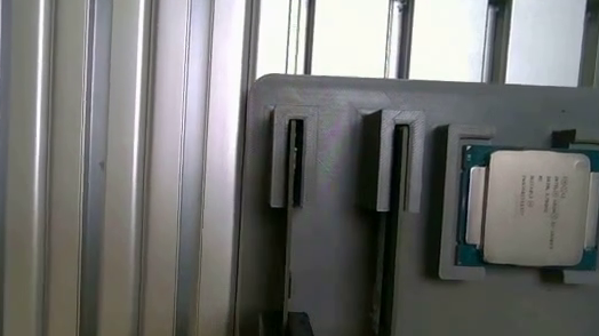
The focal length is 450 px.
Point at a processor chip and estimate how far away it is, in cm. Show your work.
Pixel: (530, 200)
Opposite edges: (463, 204), (596, 211)
Apparent size = sqrt((596 - 463)^2 + (211 - 204)^2) = 133 px
Actual size: about 5.0 cm
Distance = focal length * actual size / apparent size = 450 * 5.0 / 133 = 16.9 cm
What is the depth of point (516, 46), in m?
0.179
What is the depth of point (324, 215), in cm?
17.7
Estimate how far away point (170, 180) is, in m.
0.182
